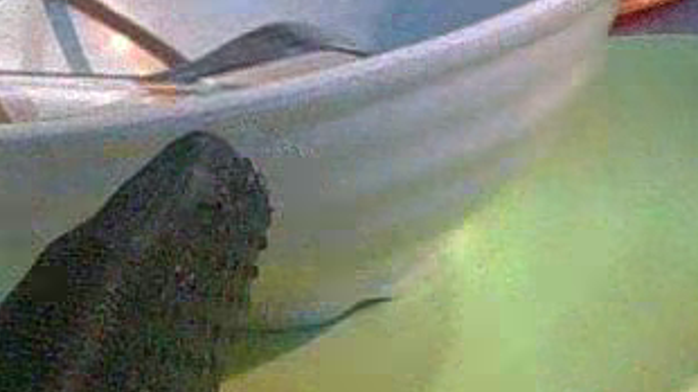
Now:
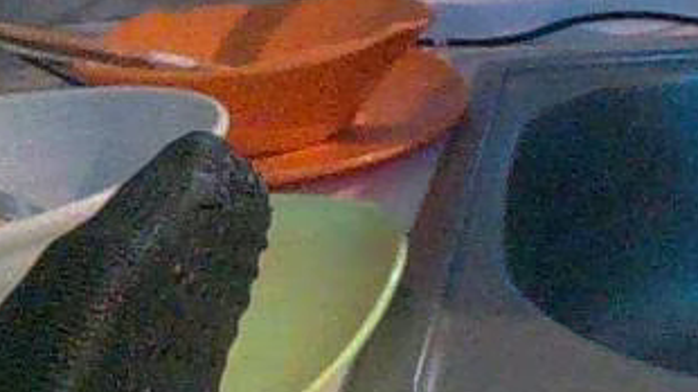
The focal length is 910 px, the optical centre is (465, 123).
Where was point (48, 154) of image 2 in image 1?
out of view
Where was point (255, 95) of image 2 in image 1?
out of view
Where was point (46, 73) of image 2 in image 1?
out of view
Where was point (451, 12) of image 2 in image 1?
out of view
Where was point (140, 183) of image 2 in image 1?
on the gripper
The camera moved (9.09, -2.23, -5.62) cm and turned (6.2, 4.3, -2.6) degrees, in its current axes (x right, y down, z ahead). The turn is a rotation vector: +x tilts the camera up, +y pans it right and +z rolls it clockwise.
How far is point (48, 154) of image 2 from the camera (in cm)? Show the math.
Match in image 1: out of view, so can't triangulate
Depth: about 31.5 cm
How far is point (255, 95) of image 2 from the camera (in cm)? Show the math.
Match in image 1: out of view, so can't triangulate
Depth: about 41.3 cm
